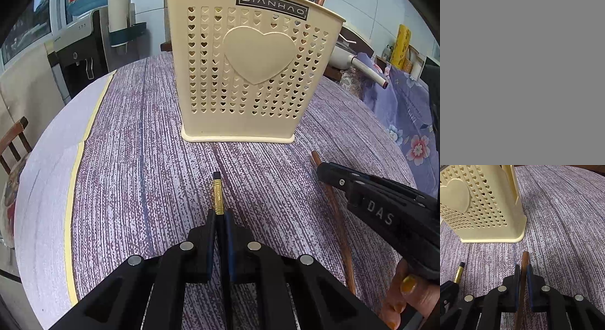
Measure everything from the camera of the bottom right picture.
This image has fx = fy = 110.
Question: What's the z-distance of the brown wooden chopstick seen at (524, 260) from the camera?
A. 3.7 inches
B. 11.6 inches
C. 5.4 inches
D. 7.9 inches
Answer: C. 5.4 inches

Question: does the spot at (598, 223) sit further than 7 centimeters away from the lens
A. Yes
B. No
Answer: A. Yes

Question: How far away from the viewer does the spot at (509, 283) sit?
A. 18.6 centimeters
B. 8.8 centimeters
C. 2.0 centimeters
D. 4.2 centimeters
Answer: B. 8.8 centimeters

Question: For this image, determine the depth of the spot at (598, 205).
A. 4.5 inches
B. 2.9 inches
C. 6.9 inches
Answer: C. 6.9 inches

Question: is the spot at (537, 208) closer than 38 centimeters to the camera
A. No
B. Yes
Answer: B. Yes

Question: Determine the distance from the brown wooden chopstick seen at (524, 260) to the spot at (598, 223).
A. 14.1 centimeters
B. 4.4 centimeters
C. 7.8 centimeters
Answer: A. 14.1 centimeters

